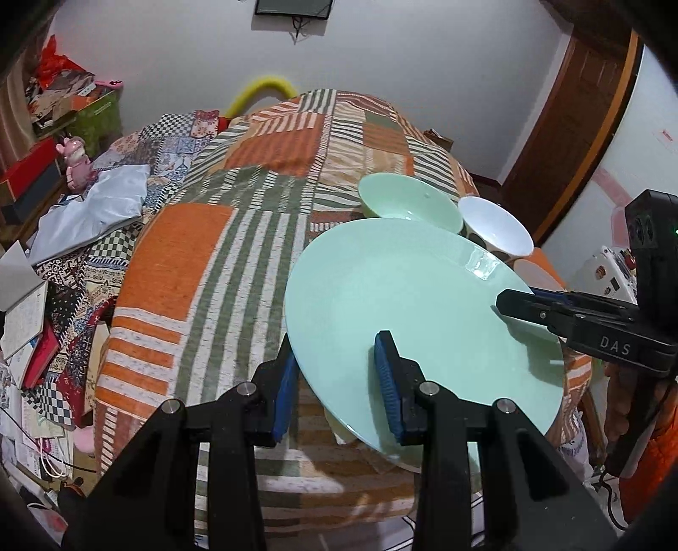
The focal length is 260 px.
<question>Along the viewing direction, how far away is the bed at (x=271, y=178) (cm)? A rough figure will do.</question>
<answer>40 cm.</answer>
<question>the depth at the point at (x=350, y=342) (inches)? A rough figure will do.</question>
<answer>5 in.</answer>
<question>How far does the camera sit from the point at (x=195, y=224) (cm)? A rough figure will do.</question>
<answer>29 cm.</answer>
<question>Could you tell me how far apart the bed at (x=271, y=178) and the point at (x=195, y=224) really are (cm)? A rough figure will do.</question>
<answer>16 cm.</answer>
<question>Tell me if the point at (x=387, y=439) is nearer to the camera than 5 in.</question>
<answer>Yes.</answer>
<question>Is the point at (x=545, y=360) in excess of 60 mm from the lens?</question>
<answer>Yes.</answer>
